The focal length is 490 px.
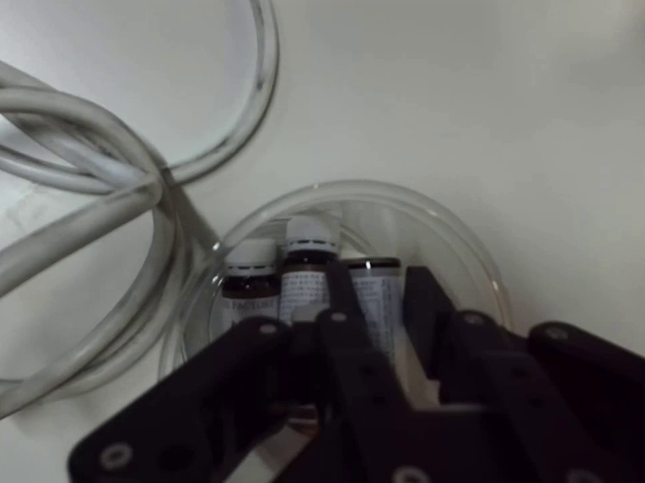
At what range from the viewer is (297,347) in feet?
0.40

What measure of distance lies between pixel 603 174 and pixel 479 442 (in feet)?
0.78

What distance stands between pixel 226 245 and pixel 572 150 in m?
0.19

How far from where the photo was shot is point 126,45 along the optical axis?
0.619ft

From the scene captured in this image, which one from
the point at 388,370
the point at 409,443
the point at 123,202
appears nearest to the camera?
the point at 409,443

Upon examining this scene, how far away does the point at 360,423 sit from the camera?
0.08 meters

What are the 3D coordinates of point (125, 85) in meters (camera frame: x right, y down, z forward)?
(-0.078, -0.061, 0.189)

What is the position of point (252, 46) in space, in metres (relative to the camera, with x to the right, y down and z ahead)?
(-0.030, -0.082, 0.206)

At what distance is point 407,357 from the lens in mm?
182

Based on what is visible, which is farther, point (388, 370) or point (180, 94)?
point (180, 94)

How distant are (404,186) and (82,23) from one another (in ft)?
0.50

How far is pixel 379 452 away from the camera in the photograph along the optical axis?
74 mm

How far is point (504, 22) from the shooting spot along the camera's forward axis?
0.823 feet

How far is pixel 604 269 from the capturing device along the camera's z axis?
28.4 centimetres

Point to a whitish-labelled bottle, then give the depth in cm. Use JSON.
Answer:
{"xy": [377, 298], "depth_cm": 18.3}

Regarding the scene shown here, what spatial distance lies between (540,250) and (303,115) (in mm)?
146

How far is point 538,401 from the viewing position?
92 mm

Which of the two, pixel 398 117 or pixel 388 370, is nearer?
pixel 388 370
